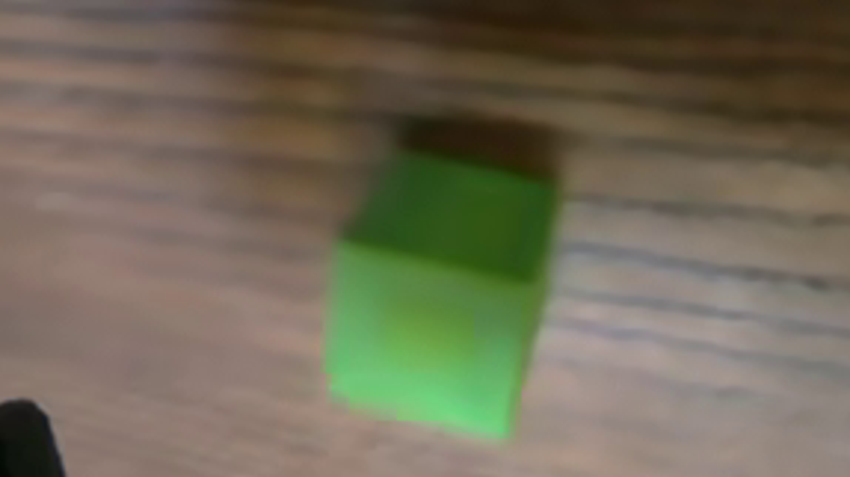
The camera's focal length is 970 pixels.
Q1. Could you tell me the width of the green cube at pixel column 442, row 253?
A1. 2.6 cm.

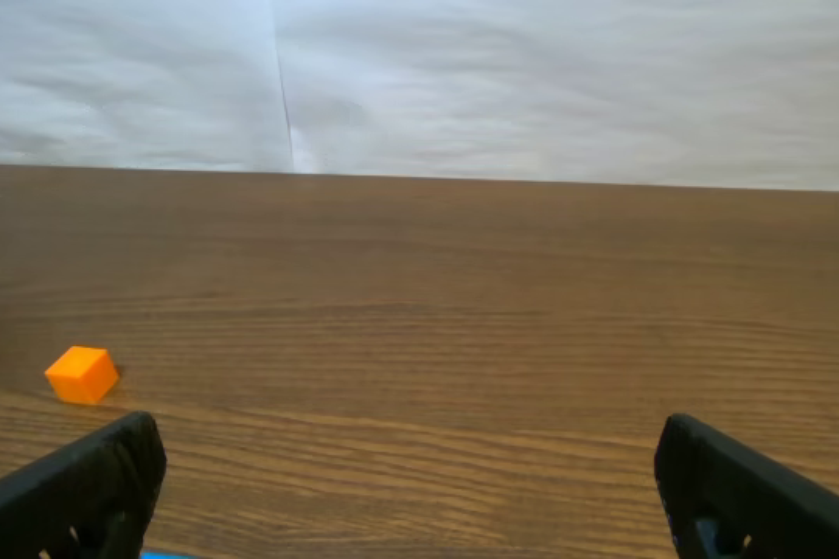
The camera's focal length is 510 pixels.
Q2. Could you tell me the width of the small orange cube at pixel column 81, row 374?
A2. 4.2 cm.

